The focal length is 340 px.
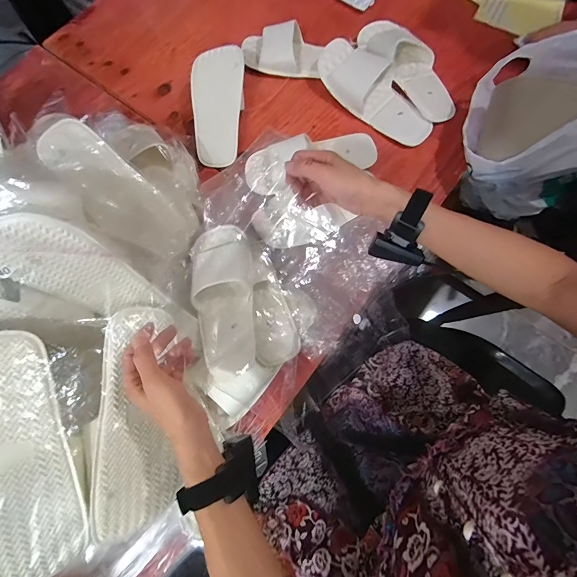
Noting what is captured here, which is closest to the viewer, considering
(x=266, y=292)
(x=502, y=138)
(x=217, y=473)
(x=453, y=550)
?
(x=453, y=550)

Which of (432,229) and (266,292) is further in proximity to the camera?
(266,292)

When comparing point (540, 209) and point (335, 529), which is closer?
point (335, 529)

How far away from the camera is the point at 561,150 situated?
0.54 meters

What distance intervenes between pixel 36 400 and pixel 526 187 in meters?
0.84

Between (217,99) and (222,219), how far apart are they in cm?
24.4

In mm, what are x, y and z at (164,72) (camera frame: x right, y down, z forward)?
(-270, -469, 731)

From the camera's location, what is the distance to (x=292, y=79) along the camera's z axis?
0.73 m

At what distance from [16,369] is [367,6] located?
0.98 meters

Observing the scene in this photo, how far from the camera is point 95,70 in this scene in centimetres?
75.1

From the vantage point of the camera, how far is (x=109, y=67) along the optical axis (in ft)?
2.46

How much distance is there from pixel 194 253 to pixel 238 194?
6.14 inches

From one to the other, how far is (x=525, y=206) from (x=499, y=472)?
0.61 meters

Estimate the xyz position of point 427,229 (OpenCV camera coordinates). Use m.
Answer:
(0.165, -0.071, 0.402)

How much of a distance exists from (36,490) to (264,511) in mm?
311

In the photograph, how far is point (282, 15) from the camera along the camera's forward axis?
79.7 cm

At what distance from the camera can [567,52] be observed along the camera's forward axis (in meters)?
0.59

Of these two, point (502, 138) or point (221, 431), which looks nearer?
point (221, 431)

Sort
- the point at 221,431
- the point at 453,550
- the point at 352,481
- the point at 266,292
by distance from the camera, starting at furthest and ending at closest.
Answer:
the point at 266,292
the point at 221,431
the point at 352,481
the point at 453,550

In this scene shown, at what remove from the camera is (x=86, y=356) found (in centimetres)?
40.4

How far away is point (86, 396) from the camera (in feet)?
1.30

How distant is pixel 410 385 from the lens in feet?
1.75

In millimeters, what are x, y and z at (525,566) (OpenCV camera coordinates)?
(140, 164, 198)
